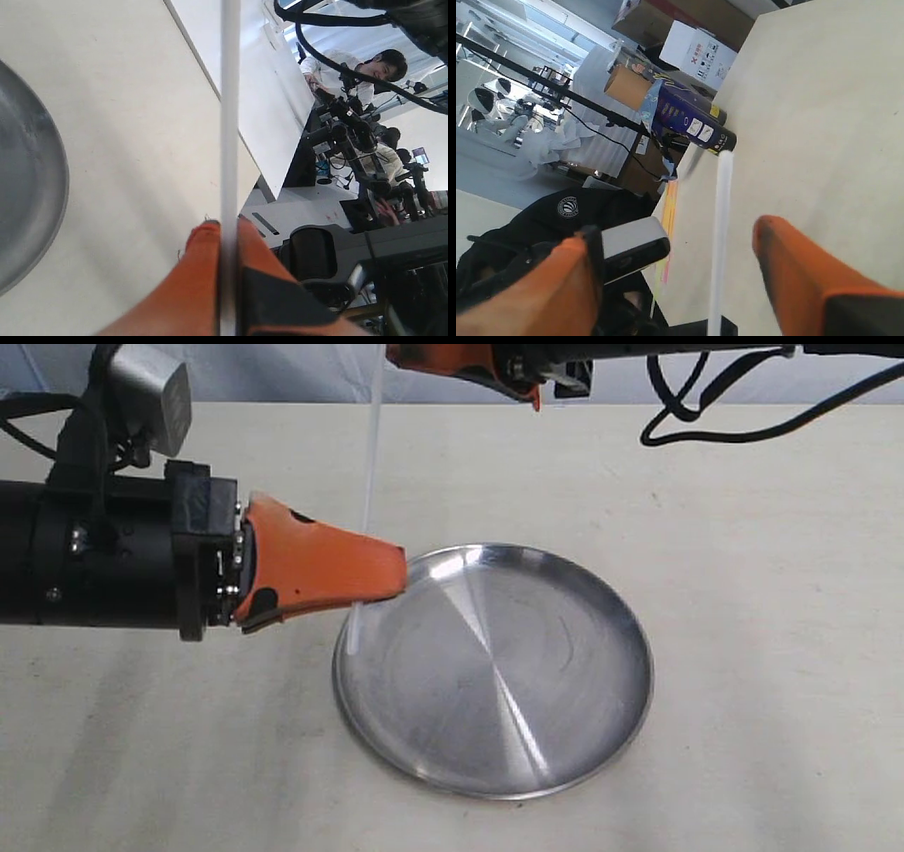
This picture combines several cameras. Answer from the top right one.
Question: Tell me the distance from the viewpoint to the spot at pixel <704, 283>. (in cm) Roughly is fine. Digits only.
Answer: 59

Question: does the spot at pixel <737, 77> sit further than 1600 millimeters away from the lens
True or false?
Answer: false

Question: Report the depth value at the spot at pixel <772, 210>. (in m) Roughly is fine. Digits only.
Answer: 0.53

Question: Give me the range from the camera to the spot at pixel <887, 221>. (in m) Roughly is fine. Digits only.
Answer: 0.39

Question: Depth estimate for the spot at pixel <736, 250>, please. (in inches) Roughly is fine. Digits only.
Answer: 22

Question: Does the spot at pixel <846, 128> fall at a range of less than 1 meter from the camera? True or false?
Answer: true

